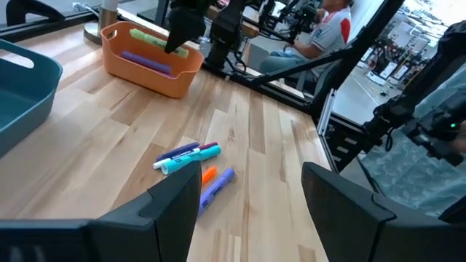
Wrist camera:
If this photo were cropped to just its right half, would most of the blue bin @ (28, 84) survive the crop? Answer: no
If I poke the blue bin @ (28, 84) on its left side, will it slide toward the centre of the photo? Answer: yes
Relative to the gripper in the camera image, which side does the teal marker @ (169, 164) leave unoccupied, right or left? Answer: right
